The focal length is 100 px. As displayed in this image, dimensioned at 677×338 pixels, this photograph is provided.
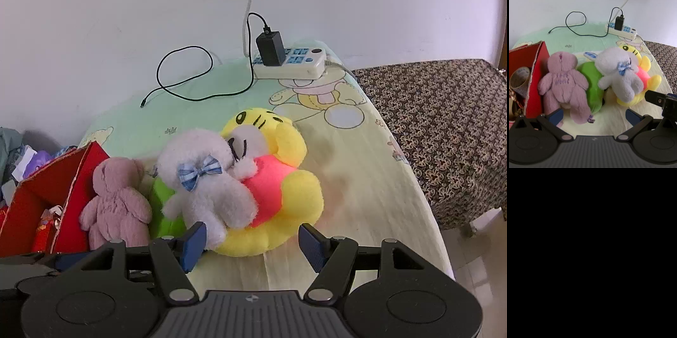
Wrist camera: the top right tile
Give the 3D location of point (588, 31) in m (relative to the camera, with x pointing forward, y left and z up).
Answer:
(0.465, 0.024, 0.288)

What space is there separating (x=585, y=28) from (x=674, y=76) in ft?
2.170

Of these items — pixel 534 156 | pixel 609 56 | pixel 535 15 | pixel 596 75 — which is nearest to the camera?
pixel 534 156

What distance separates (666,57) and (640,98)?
2.126 ft

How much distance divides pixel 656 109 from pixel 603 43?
34.0cm

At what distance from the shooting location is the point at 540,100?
0.571 ft

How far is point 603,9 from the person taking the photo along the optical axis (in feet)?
1.474

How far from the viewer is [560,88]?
0.572 ft

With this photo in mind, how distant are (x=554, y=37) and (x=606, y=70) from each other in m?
0.396

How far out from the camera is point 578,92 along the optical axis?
0.603ft

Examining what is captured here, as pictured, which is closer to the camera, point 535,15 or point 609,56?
point 609,56

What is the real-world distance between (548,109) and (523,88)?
132 millimetres

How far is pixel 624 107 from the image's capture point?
25.0 centimetres

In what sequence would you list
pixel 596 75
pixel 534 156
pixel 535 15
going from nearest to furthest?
1. pixel 534 156
2. pixel 596 75
3. pixel 535 15

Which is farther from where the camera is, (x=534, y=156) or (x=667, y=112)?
(x=667, y=112)

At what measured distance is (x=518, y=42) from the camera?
455mm

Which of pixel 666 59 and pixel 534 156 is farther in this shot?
pixel 666 59

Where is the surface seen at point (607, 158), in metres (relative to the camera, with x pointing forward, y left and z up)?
(0.040, -0.007, -0.040)

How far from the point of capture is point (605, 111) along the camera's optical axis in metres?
0.245

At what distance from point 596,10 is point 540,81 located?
0.530m

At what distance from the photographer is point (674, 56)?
1.952ft

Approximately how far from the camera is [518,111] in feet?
0.672

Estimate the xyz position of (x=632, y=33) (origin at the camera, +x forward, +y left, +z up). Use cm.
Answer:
(41.0, -20.1, 26.1)
